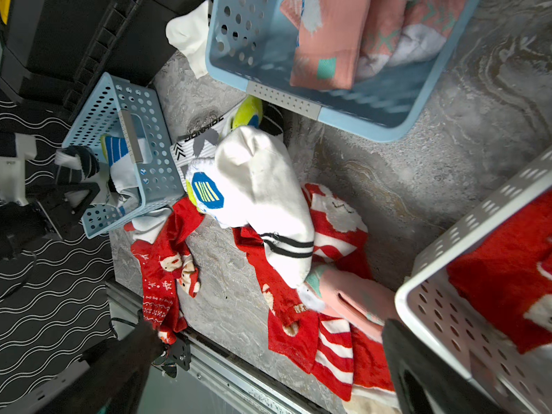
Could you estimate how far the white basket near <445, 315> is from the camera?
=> The camera is 7.6 inches from the white basket near <445, 315>.
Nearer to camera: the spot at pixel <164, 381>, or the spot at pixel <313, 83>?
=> The closer one is the spot at pixel <313, 83>.
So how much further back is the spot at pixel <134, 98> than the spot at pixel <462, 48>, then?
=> Close to 7.1 inches.
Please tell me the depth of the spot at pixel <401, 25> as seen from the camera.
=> Looks like 7.2 inches.
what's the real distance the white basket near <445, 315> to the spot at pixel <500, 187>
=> About 4.2 inches.
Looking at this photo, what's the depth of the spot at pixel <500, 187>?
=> Its depth is about 7.5 inches.
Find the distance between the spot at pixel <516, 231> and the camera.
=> I'd say 6.9 inches.
